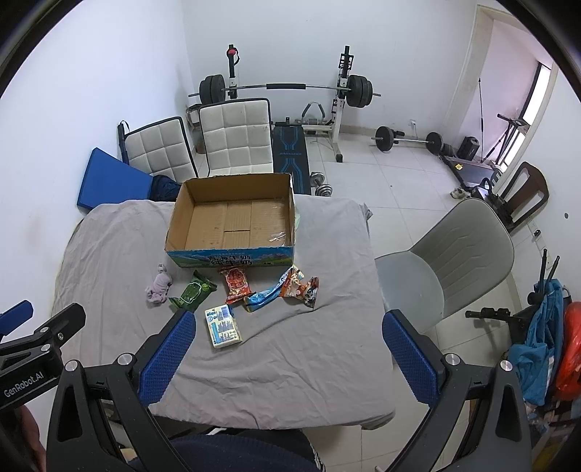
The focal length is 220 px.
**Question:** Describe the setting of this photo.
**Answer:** It is a white-walled room with a tiled floor and exercise equipment.

**Question:** Estimate how far the empty cardboard box at (232, 218) lies from the grey chair at (454, 261) in the physical scene. A rough figure will do. Don't use digits.
**Answer:** Ninety-two centimetres.

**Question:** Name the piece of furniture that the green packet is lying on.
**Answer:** The cloth-covered table

**Question:** Any idea how far the grey-covered table at (291, 363) is from the spot at pixel (229, 74)? A rough figure will do. Don't use digits.
**Answer:** Two hundred twenty-eight centimetres.

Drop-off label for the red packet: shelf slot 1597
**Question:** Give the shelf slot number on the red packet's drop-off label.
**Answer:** Slot 1597

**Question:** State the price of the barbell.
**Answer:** The photo can't show what the barbell cost, so I can't tell.

